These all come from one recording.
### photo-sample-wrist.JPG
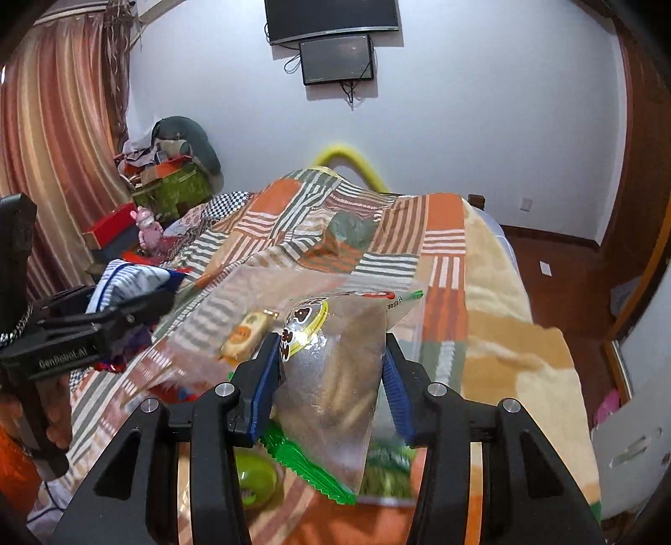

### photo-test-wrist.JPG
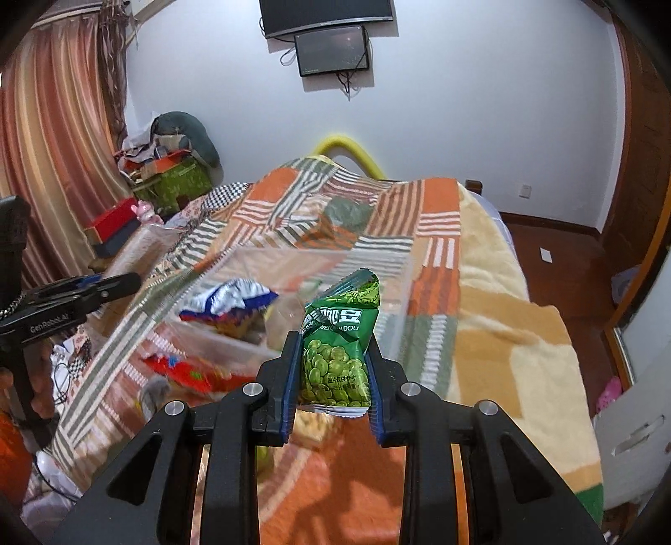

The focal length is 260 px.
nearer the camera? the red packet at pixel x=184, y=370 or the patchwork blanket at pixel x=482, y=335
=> the red packet
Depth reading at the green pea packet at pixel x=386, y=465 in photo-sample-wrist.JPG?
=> 16.5 cm
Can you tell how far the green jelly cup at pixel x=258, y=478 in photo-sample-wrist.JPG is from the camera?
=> 15.1 cm
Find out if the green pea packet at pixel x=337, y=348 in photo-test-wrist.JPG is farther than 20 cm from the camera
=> no
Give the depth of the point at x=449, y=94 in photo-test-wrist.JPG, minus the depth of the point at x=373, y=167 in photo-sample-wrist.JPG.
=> -39.5 cm
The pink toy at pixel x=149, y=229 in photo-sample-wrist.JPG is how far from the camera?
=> 94.1 cm
